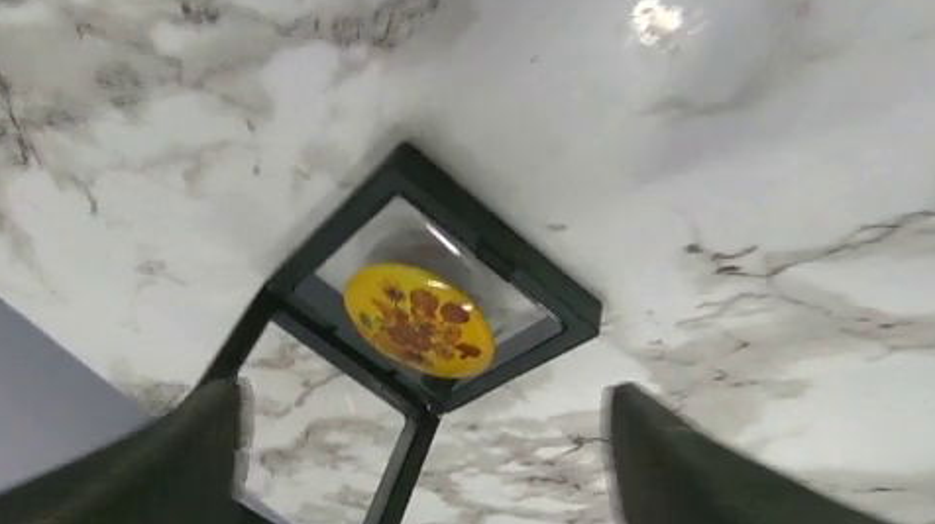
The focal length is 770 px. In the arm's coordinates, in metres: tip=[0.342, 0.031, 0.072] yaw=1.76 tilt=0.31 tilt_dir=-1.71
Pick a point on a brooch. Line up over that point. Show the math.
Brooch: pixel (417, 320)
Spot straight below the gripper: (498, 220)
Gap right in the image ≈ -0.019 m
Gap up in the image ≈ -0.032 m
Image right, in the arm's axes = (cos(yaw), sin(yaw)) = (cos(1.76), sin(1.76)) = (-0.188, 0.982)
Image up, in the arm's axes = (-sin(yaw), cos(yaw)) = (-0.982, -0.188)
Move = gap right * image right + gap up * image up = -0.019 * (-0.188, 0.982) + (-0.032) * (-0.982, -0.188) = (0.035, -0.013) m
New position = tip + move = (0.342, 0.031) + (0.035, -0.013) = (0.377, 0.018) m
Distance to move = sqrt(0.035^2 + (-0.013)^2) = 0.037 m
Already lined up (within 0.02 m)? 0.037 >= 0.02, so no
